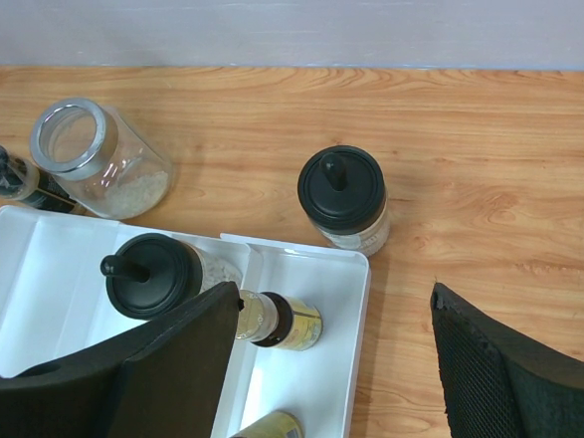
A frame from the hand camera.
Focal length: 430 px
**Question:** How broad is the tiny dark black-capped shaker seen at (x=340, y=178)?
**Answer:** ~6.1 centimetres

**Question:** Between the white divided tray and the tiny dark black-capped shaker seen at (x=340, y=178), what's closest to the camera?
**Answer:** The tiny dark black-capped shaker

